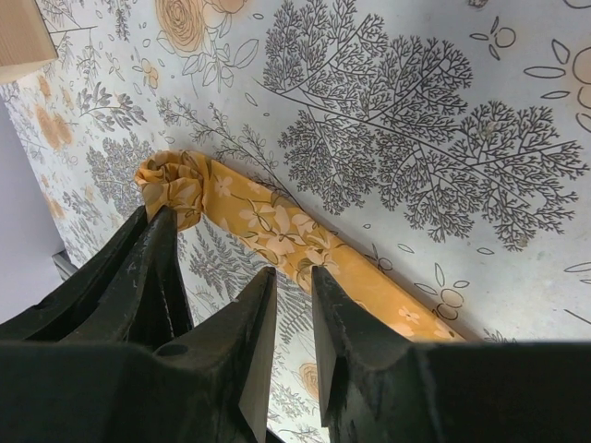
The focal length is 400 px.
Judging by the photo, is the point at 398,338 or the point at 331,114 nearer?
the point at 398,338

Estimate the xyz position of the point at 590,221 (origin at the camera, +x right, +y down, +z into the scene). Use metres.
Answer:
(0.089, 0.000, 0.119)

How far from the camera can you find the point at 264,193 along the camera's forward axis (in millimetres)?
205

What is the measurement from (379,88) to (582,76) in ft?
0.20

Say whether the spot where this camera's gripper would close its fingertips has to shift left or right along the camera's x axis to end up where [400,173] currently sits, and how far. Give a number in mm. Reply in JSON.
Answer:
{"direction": "right", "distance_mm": 42}

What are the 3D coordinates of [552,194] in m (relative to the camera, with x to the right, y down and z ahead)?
(0.080, -0.008, 0.123)

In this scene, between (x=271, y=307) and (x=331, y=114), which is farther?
(x=331, y=114)

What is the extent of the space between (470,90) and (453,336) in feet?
0.33

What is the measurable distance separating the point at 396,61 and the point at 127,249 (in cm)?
15.5

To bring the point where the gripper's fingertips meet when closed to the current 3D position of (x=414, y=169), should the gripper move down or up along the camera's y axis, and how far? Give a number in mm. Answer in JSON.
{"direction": "up", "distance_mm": 40}

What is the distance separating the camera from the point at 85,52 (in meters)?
0.28

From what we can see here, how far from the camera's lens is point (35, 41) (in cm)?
30.0

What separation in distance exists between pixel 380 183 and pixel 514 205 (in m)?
0.05

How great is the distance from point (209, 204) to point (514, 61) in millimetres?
168

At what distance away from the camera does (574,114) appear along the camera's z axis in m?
0.11

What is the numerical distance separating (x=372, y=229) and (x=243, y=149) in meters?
0.08

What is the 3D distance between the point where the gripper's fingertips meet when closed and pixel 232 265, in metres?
0.13

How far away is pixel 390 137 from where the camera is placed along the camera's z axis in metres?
0.15

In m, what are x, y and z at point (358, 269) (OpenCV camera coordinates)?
(0.029, 0.022, 0.184)

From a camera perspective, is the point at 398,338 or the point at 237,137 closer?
the point at 398,338

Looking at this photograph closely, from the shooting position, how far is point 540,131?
118 mm

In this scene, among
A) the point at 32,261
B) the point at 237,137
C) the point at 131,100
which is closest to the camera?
the point at 237,137

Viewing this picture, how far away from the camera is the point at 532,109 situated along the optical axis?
4.61 inches

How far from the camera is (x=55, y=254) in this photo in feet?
2.17

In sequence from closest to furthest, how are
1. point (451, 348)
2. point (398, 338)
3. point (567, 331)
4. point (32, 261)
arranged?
point (451, 348), point (398, 338), point (567, 331), point (32, 261)

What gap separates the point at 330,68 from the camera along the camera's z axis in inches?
6.16

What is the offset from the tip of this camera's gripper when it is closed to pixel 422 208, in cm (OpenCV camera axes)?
(5.0, -2.5, 0.7)
